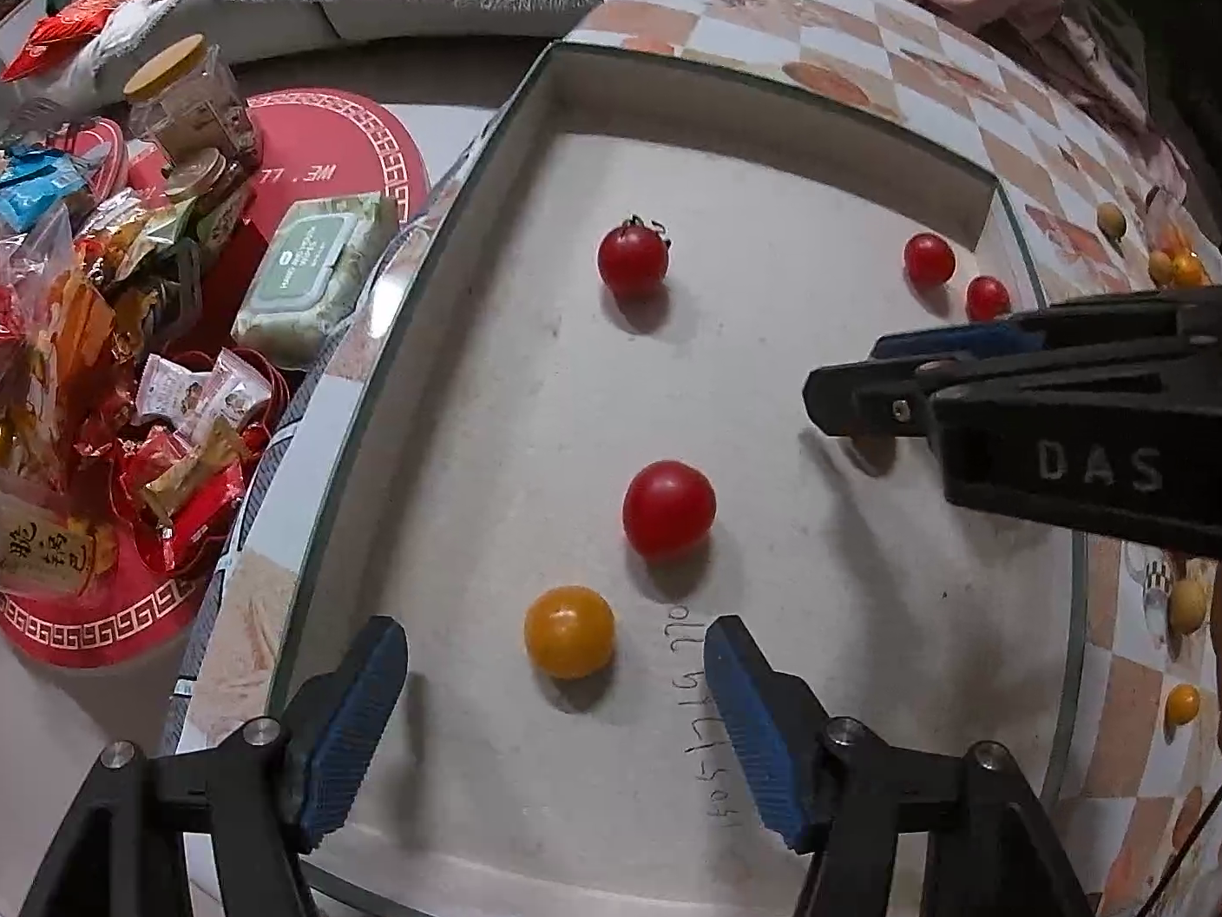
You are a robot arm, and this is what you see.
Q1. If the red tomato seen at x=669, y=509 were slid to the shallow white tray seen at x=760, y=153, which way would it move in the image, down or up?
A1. up

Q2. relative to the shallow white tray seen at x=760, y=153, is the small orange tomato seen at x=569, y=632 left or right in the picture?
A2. left

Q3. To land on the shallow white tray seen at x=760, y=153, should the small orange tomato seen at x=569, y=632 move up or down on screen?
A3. up

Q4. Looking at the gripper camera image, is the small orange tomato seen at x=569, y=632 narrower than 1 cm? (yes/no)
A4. No.

